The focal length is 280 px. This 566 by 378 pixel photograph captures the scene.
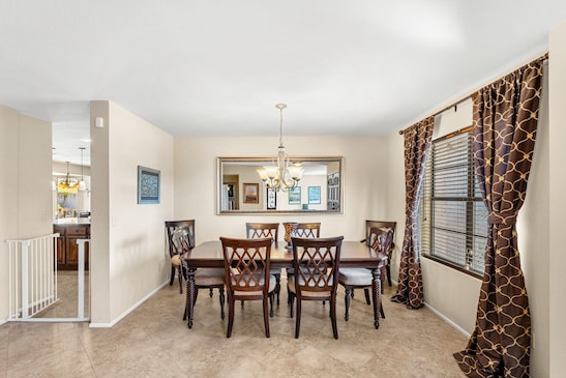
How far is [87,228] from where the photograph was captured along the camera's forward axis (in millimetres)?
5080

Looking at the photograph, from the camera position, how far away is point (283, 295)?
3.80 meters

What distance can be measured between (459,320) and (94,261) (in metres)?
3.80

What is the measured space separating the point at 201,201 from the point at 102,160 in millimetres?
1881

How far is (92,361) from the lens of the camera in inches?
87.5

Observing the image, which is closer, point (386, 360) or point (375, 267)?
point (386, 360)

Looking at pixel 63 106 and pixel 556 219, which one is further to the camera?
pixel 63 106

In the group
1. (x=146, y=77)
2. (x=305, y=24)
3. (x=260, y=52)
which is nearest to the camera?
(x=305, y=24)

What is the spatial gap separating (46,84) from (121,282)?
2.09 meters

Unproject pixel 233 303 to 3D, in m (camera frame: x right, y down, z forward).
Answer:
(-0.48, 1.11, 2.64)

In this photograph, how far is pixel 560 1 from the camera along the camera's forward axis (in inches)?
59.5

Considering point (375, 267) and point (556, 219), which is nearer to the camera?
point (556, 219)

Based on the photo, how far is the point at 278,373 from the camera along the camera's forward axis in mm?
2090

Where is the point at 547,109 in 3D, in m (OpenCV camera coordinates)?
(1.75, -0.52, 1.89)

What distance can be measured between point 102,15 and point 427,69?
2.29 meters

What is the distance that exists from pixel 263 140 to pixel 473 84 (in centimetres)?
290

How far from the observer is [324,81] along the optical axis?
8.17ft

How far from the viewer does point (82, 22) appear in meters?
1.62

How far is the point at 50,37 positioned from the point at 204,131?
2.46m

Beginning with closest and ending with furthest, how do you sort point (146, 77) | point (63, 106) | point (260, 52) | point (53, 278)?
point (260, 52), point (146, 77), point (63, 106), point (53, 278)

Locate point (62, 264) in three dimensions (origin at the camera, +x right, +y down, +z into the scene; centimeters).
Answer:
(-408, 140, 506)

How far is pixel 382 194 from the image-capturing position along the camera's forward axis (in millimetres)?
4588

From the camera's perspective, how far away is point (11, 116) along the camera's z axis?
3.11 m
